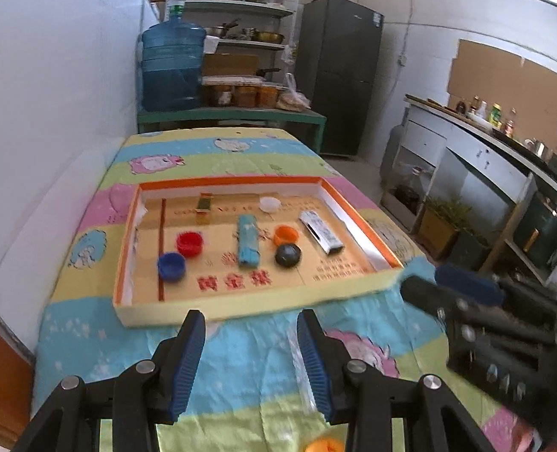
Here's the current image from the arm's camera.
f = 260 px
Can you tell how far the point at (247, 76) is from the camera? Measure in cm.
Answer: ~103.4 cm
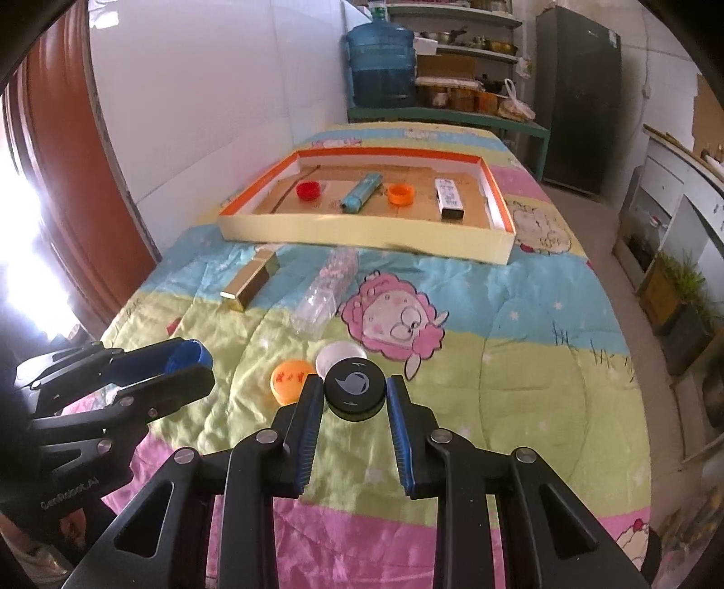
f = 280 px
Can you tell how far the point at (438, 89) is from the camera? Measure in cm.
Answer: ~80.8 cm
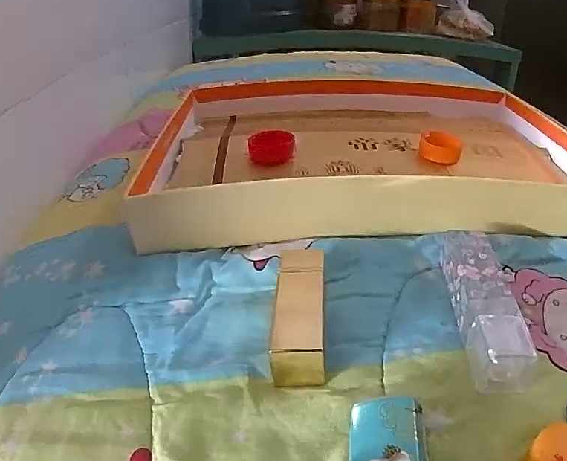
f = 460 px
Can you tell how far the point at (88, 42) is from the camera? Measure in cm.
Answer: ~40.3 cm
